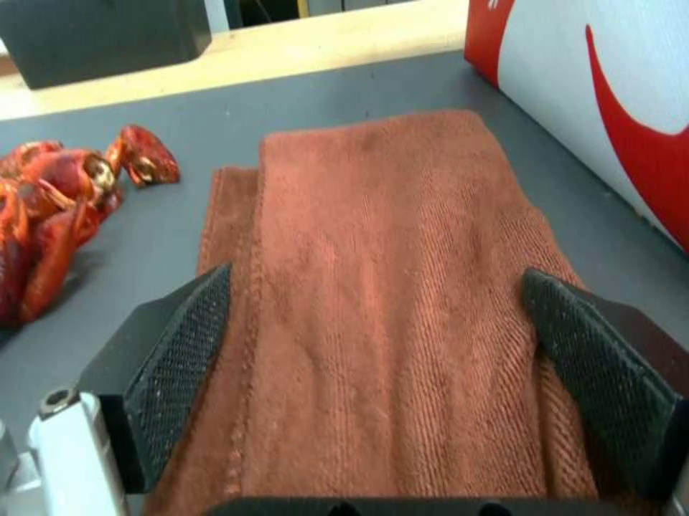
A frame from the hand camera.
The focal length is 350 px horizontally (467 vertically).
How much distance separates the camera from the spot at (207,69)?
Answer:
17.2 in
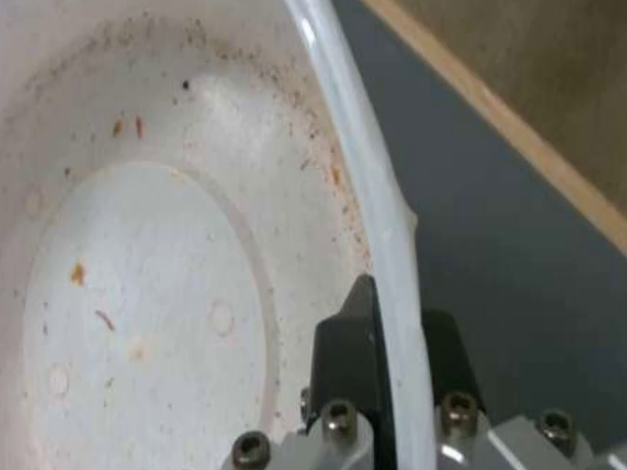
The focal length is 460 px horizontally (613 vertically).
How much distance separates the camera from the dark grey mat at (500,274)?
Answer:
9.6 in
